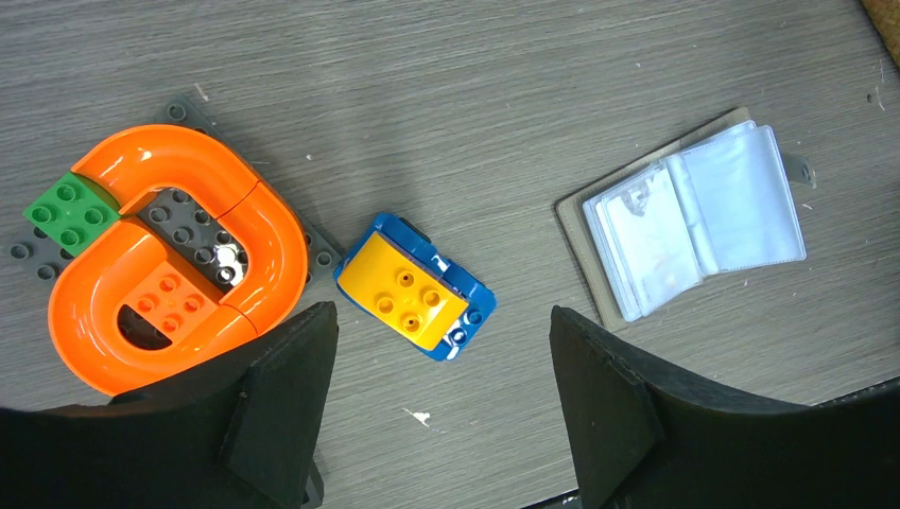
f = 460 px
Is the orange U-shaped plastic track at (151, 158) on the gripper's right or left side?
Left

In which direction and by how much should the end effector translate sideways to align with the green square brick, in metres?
0.188 m to the left

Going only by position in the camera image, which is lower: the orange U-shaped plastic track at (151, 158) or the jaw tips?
The jaw tips

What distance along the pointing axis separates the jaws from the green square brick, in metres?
0.085 m

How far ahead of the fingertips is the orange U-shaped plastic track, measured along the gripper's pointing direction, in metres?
0.110 m

